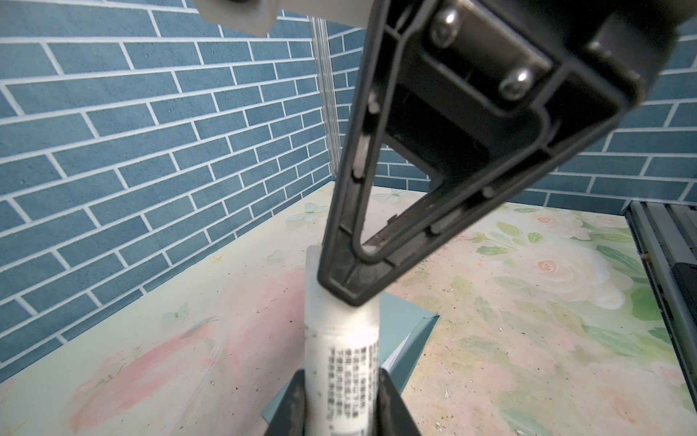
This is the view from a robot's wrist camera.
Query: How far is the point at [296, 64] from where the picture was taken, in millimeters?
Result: 664 mm
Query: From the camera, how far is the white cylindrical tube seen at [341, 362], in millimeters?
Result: 74 mm
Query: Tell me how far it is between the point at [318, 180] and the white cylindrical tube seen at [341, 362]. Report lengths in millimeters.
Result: 795 mm
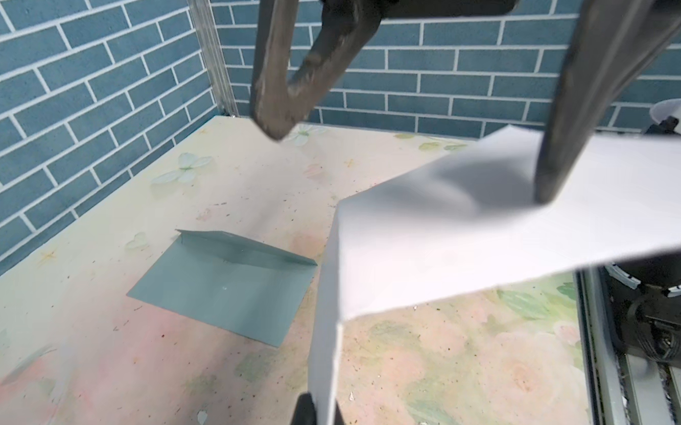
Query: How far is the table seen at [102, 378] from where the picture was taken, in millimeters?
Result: 343 mm
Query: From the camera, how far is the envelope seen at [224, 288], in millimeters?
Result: 420 mm
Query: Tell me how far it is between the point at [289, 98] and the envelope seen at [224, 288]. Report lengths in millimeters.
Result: 361 mm
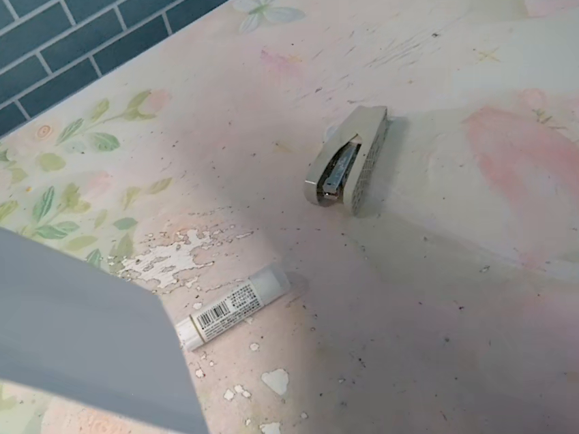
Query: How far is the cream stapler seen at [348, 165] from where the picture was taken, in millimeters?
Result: 431 mm
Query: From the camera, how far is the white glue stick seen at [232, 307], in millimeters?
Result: 361 mm
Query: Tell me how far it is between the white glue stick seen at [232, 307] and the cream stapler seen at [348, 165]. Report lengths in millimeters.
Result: 161 mm
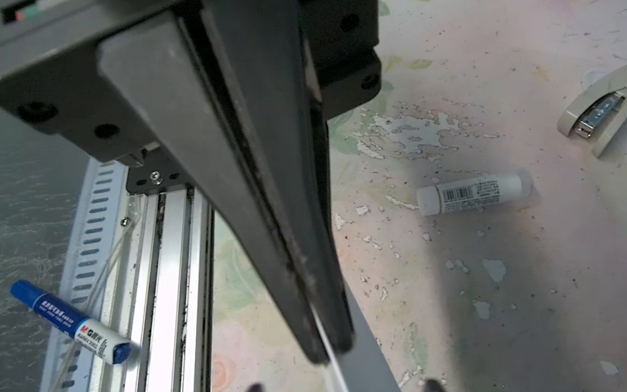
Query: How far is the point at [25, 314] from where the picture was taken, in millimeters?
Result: 369 mm
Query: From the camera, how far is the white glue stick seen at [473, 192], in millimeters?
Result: 331 mm
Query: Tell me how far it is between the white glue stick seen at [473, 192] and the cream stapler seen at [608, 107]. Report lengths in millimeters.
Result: 162 mm
